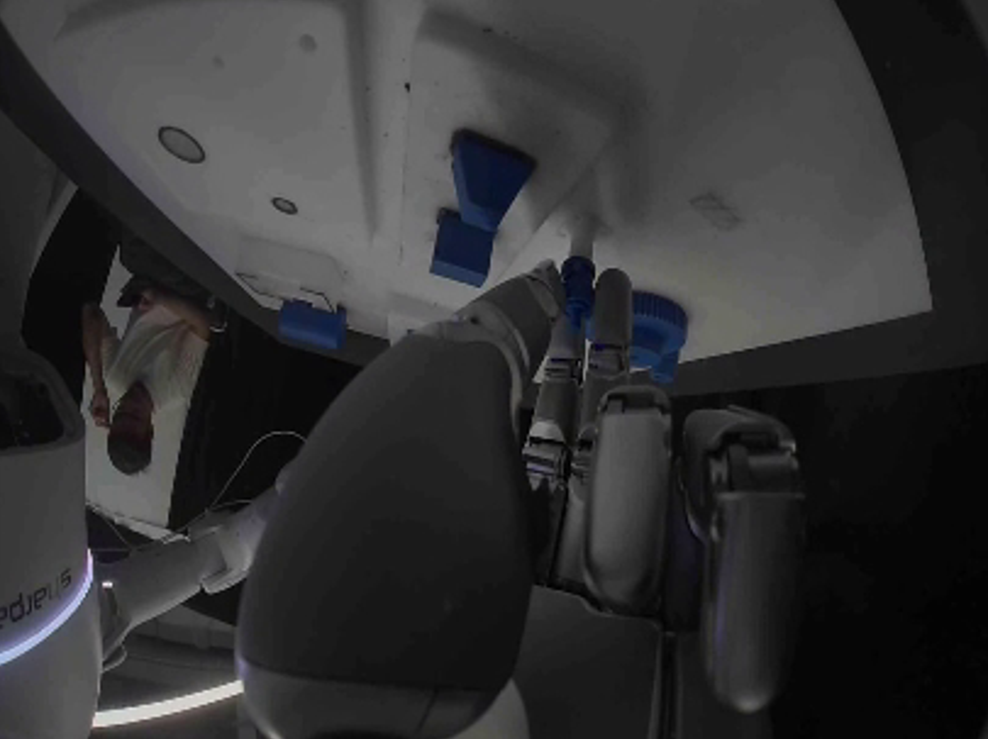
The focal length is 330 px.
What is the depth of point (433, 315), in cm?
24.5
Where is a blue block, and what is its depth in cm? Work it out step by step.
Position in the image: (489, 174)
Edges: (452, 167), (513, 198)
Size in pixels = √((513 - 452)² + (198 - 167)²) = 68 px
Real size ≈ 1.8 cm
Depth = focal length × real size / size in pixels = 330 × 1.8 / 68 = 8.7 cm
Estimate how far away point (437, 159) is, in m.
0.092
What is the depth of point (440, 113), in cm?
7.5
